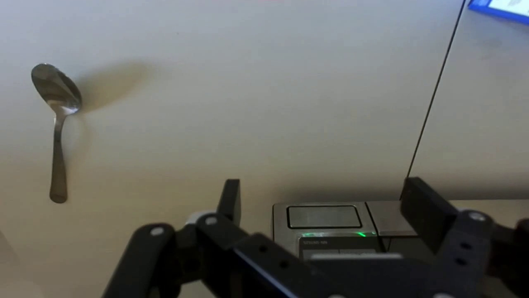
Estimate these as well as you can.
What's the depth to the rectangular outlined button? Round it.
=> Its depth is about 11 inches.
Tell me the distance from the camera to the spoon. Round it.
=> 11 inches from the camera.
